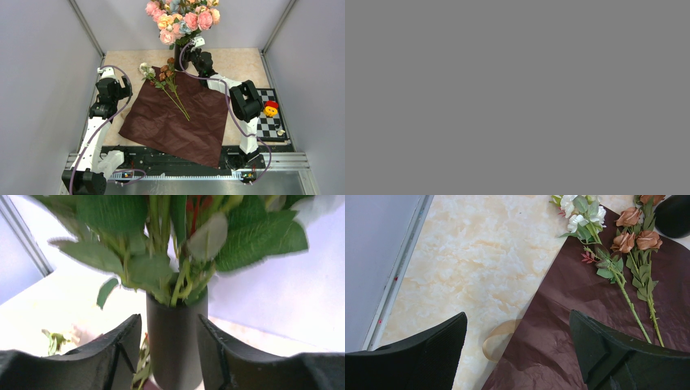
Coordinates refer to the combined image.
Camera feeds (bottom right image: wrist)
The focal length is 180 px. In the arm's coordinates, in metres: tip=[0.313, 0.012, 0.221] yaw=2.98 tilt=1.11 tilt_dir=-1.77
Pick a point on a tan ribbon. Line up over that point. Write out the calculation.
Tan ribbon: pixel (498, 337)
Going straight down, the gripper lands at: (513, 326)
Gap right in the image ≈ -0.029 m
Gap up in the image ≈ -0.021 m
Image right, in the arm's axes = (cos(yaw), sin(yaw)) = (cos(2.98), sin(2.98)) = (-0.987, 0.161)
Image up, in the arm's axes = (-sin(yaw), cos(yaw)) = (-0.161, -0.987)
Move = gap right · image right + gap up · image up = -0.029 · (-0.987, 0.161) + (-0.021) · (-0.161, -0.987) = (0.032, 0.016) m
New position = tip + move = (0.313, 0.012) + (0.032, 0.016) = (0.345, 0.028) m
Distance to move = √(0.032² + 0.016²) = 0.036 m
Already lined up (within 0.02 m)? 0.036 ≥ 0.02, so no
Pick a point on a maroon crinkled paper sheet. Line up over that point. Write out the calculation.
Maroon crinkled paper sheet: pixel (572, 288)
Going straight down, the gripper lands at: (513, 326)
Gap right in the image ≈ 0.122 m
Gap up in the image ≈ 0.078 m
Image right, in the arm's axes = (cos(yaw), sin(yaw)) = (cos(2.98), sin(2.98)) = (-0.987, 0.161)
Image up, in the arm's axes = (-sin(yaw), cos(yaw)) = (-0.161, -0.987)
Move = gap right · image right + gap up · image up = 0.122 · (-0.987, 0.161) + 0.078 · (-0.161, -0.987) = (-0.133, -0.057) m
New position = tip + move = (0.313, 0.012) + (-0.133, -0.057) = (0.180, -0.045) m
Distance to move = √((-0.133)² + (-0.057)²) = 0.145 m
Already lined up (within 0.02 m)? 0.145 ≥ 0.02, so no
